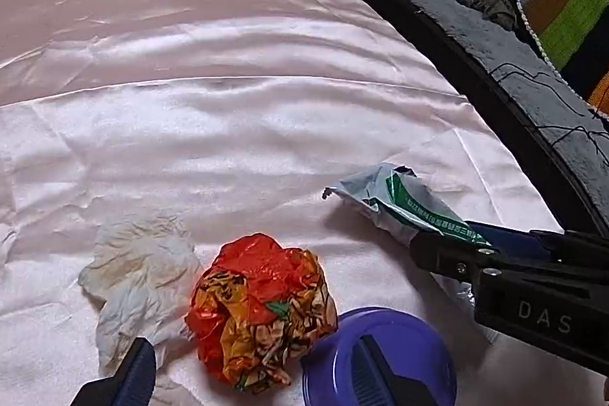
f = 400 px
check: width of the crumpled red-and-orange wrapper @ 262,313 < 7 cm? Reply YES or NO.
YES.
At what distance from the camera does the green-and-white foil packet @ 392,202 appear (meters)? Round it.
0.20 m.
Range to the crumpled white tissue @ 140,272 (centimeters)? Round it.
15 cm.
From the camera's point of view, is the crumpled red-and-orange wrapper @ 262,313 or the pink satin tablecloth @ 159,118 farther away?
The pink satin tablecloth.
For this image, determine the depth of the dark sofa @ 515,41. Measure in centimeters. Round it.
103 cm.
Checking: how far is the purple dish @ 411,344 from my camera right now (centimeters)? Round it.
17 cm.
